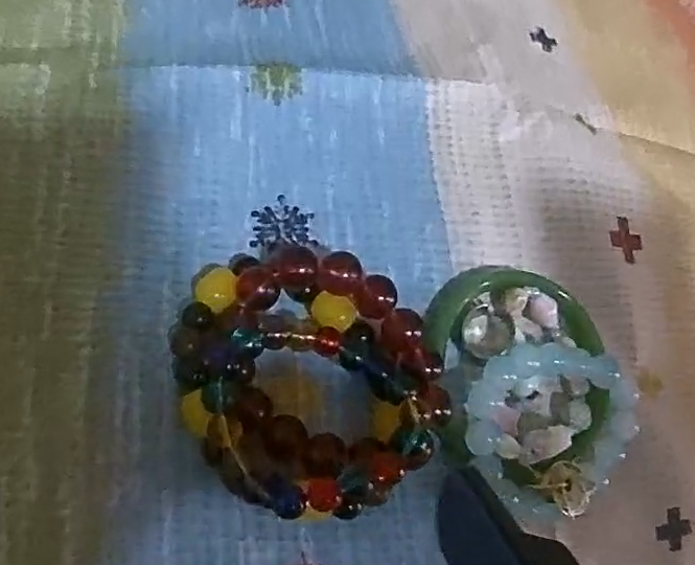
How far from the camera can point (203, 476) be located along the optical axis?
0.172 m

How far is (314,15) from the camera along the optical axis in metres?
0.258

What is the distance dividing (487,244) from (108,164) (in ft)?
0.451

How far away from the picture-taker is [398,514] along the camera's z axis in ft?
0.612

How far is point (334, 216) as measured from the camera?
0.221m

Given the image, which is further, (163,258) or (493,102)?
(493,102)

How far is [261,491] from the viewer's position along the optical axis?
6.63 inches

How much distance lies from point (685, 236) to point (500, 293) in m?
0.118

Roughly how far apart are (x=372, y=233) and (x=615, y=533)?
13.8cm

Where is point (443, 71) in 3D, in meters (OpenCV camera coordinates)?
(0.043, -0.089, 0.263)

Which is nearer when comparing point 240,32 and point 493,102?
point 240,32

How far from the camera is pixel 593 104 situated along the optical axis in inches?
11.36

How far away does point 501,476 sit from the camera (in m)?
0.195

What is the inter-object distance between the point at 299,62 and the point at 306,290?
0.098 m

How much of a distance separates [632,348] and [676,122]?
148 mm

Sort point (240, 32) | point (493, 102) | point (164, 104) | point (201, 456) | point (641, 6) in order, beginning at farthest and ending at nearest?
point (641, 6), point (493, 102), point (240, 32), point (164, 104), point (201, 456)

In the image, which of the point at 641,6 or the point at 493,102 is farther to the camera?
the point at 641,6

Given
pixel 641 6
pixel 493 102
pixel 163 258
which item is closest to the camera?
pixel 163 258

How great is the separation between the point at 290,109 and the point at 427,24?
9.1cm

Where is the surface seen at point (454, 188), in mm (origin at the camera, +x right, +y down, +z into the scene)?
(41, -35, 240)

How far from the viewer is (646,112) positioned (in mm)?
302

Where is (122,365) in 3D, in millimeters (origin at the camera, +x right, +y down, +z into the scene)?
(-65, 24, 177)

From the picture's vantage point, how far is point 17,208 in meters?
0.185
